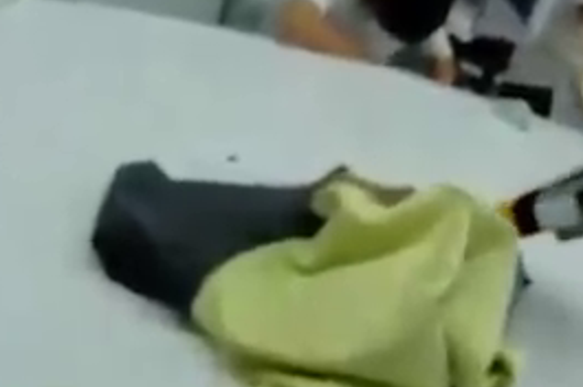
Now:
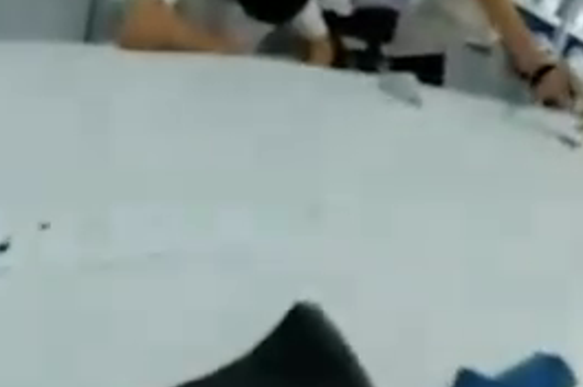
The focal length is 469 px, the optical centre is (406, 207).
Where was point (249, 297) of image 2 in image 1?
hidden
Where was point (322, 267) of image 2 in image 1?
hidden
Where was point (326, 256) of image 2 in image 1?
hidden
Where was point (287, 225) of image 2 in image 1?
hidden
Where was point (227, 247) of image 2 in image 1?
hidden
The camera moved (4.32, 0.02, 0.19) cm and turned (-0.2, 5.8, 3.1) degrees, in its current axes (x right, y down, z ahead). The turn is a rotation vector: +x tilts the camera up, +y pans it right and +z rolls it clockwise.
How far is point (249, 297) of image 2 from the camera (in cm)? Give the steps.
Match in image 1: hidden, so can't triangulate
Estimated depth ≈ 28.2 cm
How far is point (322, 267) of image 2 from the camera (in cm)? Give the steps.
Match in image 1: hidden, so can't triangulate
Estimated depth ≈ 34.4 cm
